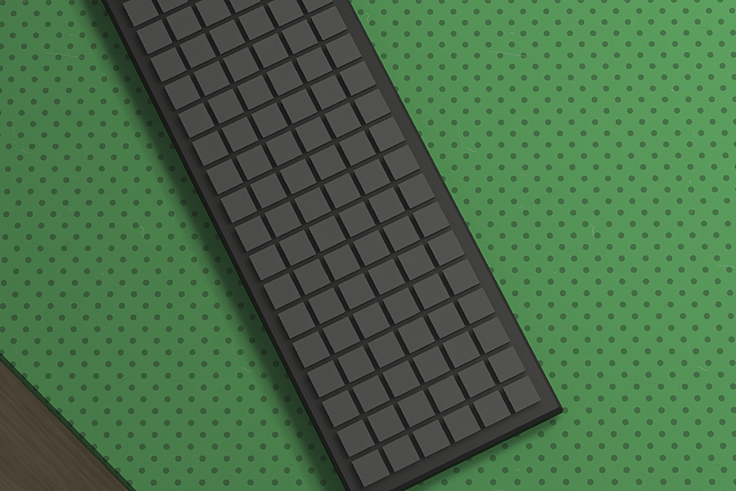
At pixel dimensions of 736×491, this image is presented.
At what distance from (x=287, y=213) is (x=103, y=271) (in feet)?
0.367

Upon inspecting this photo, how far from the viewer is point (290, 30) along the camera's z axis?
1601 mm

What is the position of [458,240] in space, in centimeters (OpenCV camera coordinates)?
(5.2, -0.3, 157.0)

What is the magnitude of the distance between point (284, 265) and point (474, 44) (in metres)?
0.178

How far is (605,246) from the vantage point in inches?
62.30

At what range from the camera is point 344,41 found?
62.95 inches

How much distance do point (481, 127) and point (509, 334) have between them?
129 millimetres

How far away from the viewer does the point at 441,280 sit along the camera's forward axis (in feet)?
5.122

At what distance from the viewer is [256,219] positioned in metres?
1.572

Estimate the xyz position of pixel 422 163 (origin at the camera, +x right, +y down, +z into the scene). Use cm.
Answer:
(3.2, -4.8, 158.2)

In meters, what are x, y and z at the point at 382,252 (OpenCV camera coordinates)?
(0.008, 0.004, 1.566)

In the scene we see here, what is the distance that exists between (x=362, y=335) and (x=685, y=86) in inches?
9.57

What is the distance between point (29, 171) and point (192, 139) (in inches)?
3.87

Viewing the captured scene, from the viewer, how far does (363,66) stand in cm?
159.5

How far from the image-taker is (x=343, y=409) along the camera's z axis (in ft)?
5.062

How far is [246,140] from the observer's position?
5.198 ft

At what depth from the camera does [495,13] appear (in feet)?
5.314

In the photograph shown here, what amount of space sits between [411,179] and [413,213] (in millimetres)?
21
